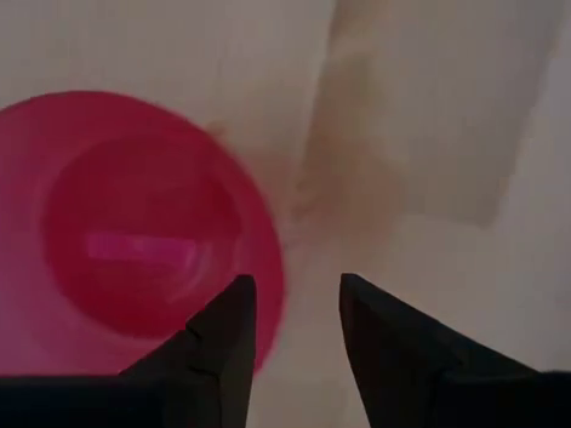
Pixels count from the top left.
lateral move to align with the pink bowl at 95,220 ... 3.4 inches to the left
forward distance from the jaw tips along the tool axis to the pink bowl ... 2.6 inches
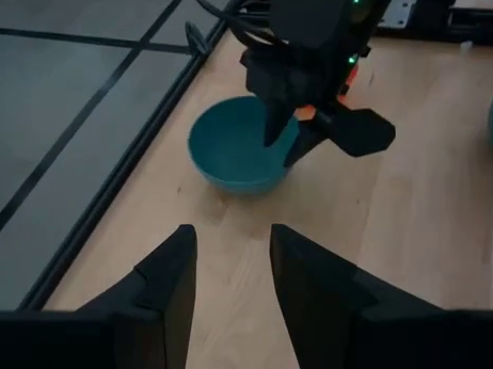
lateral move to align with the blue bowl at 239,165 ... 1.5 inches to the right
forward distance from the jaw tips along the tool axis to the blue bowl at 239,165 ... 15.2 inches
